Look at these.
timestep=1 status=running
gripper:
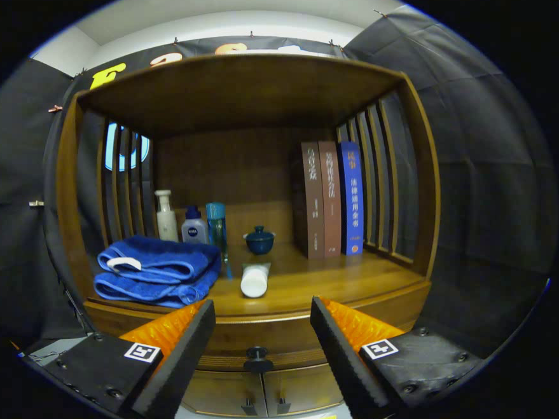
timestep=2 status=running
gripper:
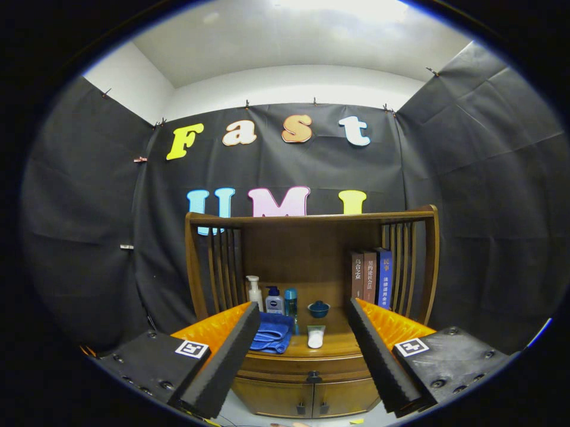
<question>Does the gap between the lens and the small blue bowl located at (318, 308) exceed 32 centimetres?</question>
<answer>Yes</answer>
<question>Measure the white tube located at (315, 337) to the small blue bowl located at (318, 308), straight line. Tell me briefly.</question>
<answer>Somewhere around 14.6 centimetres.</answer>
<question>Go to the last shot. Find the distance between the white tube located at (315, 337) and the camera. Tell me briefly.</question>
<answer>It's roughly 41.4 centimetres from the lens.</answer>
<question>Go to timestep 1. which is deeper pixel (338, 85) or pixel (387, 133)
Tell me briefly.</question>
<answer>The more distant is pixel (387, 133).</answer>
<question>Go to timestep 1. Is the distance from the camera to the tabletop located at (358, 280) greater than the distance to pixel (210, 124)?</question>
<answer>No</answer>
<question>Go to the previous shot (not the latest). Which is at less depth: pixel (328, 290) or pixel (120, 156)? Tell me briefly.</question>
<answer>Pixel (328, 290) is nearer.</answer>
